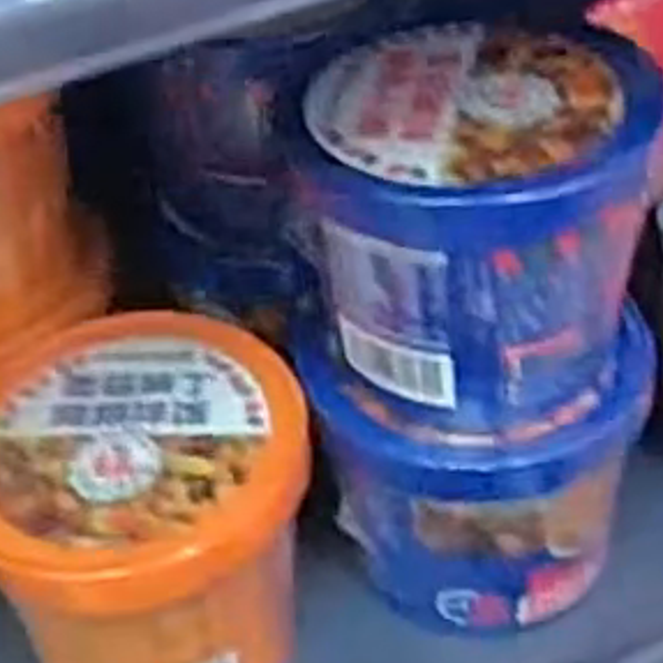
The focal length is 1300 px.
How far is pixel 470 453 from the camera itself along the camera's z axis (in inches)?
16.49

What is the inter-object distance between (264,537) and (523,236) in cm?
12.8

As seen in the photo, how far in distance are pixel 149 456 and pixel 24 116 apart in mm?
119

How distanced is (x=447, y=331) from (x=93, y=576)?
0.413ft

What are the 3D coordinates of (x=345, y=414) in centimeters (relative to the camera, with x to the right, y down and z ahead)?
(0.4, 2.7, 43.6)

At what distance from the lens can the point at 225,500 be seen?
1.311ft

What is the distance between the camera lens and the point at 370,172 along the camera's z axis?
0.36 metres

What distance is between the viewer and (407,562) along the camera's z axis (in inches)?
17.76

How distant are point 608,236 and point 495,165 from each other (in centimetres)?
4.5

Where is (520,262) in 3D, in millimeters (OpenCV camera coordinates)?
(52, -19, 364)

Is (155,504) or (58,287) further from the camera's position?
(58,287)

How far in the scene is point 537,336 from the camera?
0.39 m

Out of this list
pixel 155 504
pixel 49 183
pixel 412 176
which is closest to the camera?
pixel 412 176

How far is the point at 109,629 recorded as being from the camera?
406 mm

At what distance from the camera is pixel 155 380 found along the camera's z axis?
0.44 meters

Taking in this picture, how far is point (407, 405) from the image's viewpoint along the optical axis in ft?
1.36

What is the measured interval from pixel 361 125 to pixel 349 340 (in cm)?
7.1

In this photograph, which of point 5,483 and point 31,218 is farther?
point 31,218

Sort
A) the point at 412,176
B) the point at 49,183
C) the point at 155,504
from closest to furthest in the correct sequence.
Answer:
1. the point at 412,176
2. the point at 155,504
3. the point at 49,183

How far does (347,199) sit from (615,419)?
0.12 metres

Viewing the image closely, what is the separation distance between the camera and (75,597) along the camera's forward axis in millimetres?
396

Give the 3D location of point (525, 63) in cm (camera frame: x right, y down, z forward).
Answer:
(6.0, -8.3, 40.0)
